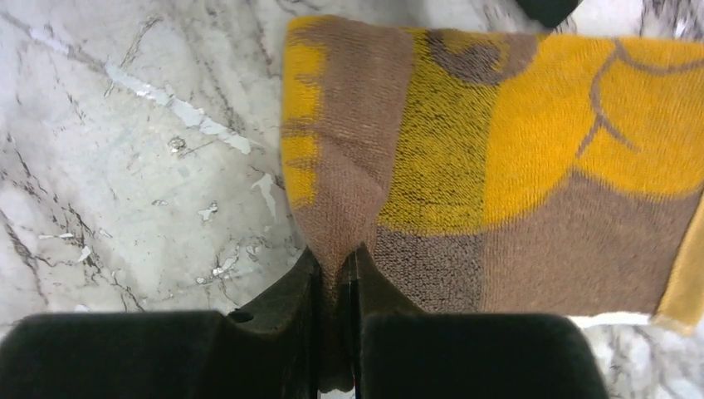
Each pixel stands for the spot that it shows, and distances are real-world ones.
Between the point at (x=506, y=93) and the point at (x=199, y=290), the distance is 0.16 metres.
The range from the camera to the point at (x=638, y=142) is 0.17 metres.
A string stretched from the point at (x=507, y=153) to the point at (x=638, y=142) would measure 0.07 metres.
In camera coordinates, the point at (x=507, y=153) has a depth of 0.16 metres.
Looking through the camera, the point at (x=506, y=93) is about 0.16 metres away.
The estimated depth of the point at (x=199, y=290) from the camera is 0.15 metres.
